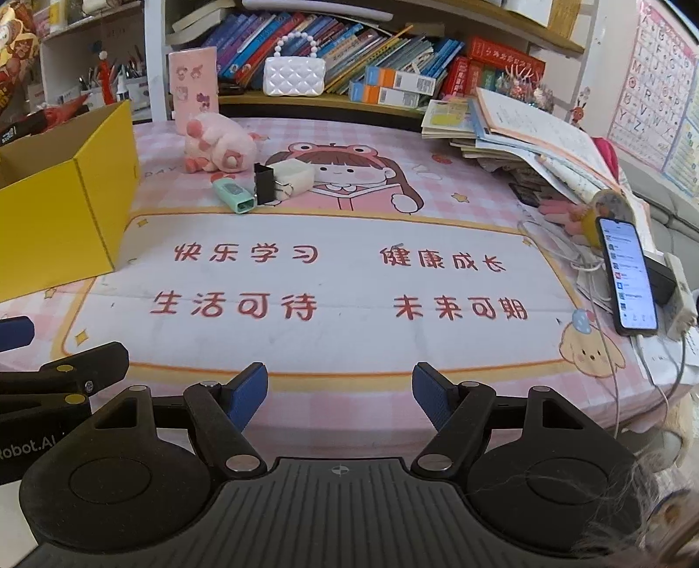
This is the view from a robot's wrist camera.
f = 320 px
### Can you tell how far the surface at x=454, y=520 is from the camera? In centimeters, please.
4 cm.

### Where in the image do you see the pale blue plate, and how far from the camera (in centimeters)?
No pale blue plate in view, so I can't say.

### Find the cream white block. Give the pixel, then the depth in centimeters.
x=295, y=177, 36 cm

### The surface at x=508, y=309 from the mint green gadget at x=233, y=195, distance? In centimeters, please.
Somewhere around 30 cm.

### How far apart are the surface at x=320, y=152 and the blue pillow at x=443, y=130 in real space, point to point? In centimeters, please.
I don't see a blue pillow.

